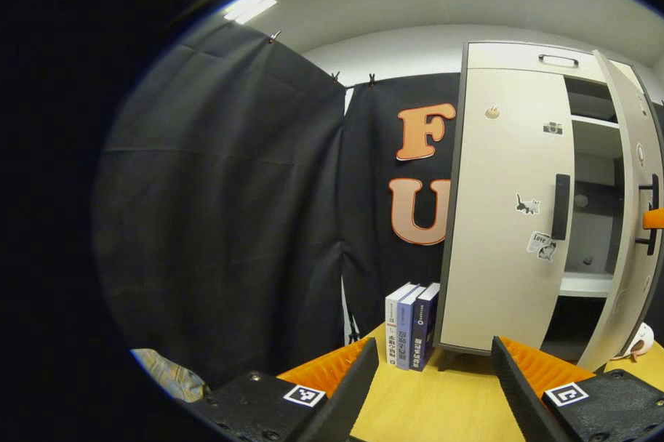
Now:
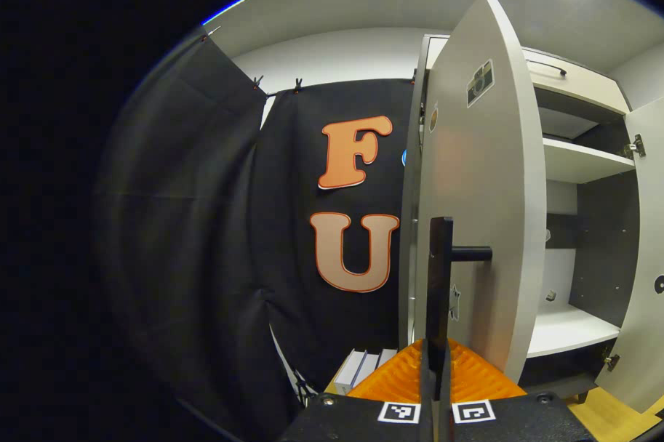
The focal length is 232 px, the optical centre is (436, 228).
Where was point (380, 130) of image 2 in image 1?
[446, 115]
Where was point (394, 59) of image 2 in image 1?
[451, 59]
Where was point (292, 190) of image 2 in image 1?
[374, 161]
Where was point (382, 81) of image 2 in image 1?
[444, 75]
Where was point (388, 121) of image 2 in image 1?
[451, 108]
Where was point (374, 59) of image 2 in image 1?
[434, 58]
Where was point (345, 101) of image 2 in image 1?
[414, 94]
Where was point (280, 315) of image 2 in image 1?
[353, 260]
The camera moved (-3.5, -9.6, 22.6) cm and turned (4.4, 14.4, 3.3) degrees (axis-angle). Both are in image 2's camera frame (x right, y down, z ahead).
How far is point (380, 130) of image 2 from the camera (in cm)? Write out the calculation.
Same point in image 1: (446, 115)
Lens distortion: too large to triangulate
Estimated depth ≈ 72.5 cm
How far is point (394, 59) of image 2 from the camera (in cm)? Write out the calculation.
Same point in image 1: (451, 59)
Lens distortion: too large to triangulate
Estimated depth ≈ 78.0 cm
